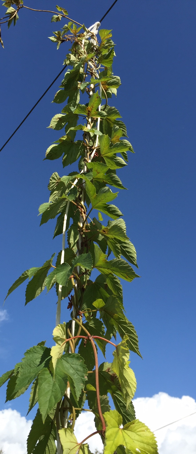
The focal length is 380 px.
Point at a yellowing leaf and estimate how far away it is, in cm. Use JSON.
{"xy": [59, 343], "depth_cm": 69.3}
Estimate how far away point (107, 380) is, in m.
0.881
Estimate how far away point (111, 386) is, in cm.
87.9
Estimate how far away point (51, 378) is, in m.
0.632
